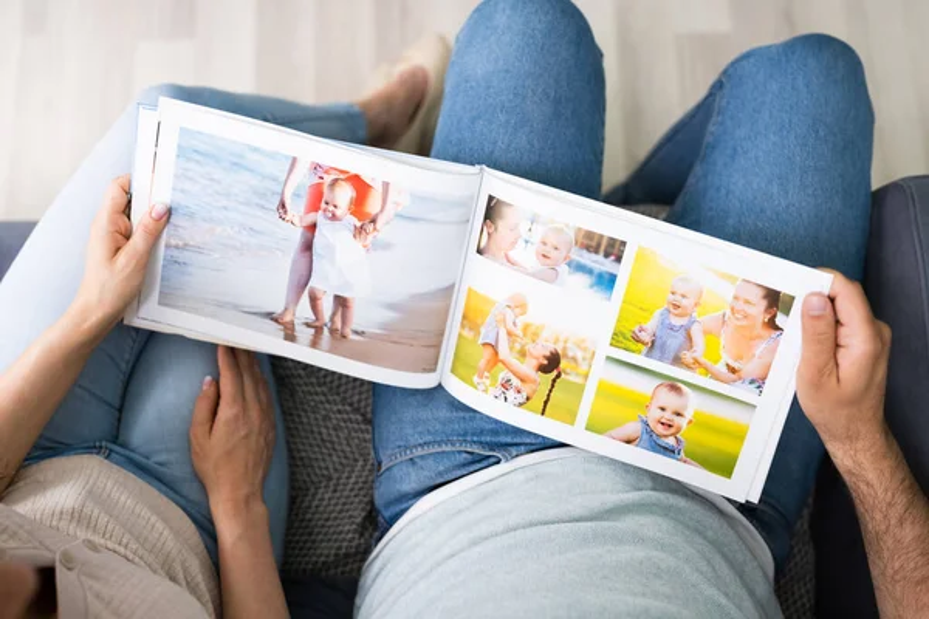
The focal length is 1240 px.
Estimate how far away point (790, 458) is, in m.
0.889
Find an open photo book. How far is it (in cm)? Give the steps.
Location: (477, 291)
Edges: (137, 192), (793, 384)
Size in the image = √((793 - 137)² + (384 - 192)²) = 684 px
Physical size ≈ 46.0 cm
Depth = focal length × physical size / size in the image = 1240 × 46.0 / 684 = 83.4 cm
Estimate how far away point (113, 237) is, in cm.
83.0
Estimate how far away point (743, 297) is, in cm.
81.4
